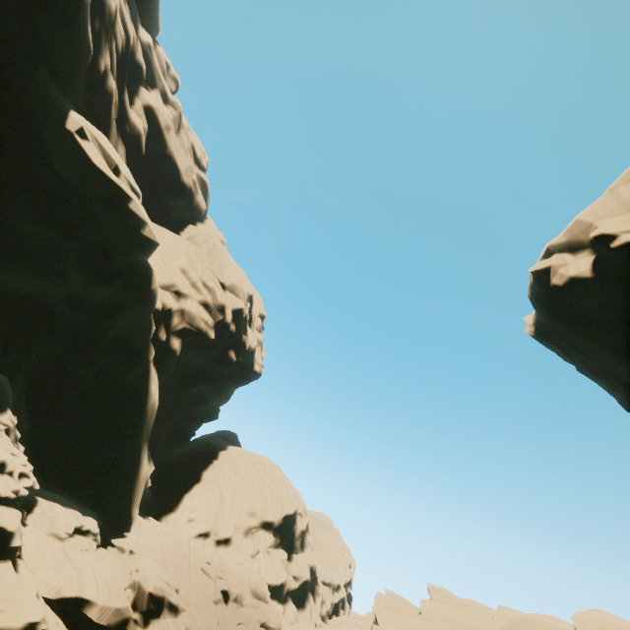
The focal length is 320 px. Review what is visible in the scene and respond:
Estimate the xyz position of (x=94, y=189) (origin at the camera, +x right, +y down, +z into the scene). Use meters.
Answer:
(-12.24, -6.95, 17.45)

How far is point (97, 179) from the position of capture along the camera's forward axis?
1730 centimetres

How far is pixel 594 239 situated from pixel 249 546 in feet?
109

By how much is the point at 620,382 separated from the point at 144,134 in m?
43.6

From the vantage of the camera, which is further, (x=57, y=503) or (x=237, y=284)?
(x=237, y=284)

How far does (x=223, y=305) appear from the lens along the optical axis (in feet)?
115

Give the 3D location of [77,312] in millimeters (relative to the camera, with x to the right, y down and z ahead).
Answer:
(-14304, -148, 18953)

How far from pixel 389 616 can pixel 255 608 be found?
17661 mm

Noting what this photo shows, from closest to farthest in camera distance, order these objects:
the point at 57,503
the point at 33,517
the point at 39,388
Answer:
the point at 33,517 → the point at 57,503 → the point at 39,388

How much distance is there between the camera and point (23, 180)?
48.0 ft

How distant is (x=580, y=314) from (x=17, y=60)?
27.2 metres

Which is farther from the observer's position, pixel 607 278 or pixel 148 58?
pixel 148 58

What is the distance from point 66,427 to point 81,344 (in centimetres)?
492

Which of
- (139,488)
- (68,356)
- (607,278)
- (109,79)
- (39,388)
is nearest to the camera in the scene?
(607,278)

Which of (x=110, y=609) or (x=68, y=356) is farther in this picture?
(x=68, y=356)

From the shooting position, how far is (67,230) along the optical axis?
661 inches

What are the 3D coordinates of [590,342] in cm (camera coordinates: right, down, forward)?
(1193, 117, 1366)

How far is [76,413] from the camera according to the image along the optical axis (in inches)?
754

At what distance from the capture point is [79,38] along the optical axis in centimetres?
1803

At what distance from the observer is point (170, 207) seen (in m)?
42.2

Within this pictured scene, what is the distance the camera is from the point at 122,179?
18.9m

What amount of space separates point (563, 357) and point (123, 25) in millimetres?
45621

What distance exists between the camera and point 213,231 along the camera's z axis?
156 feet
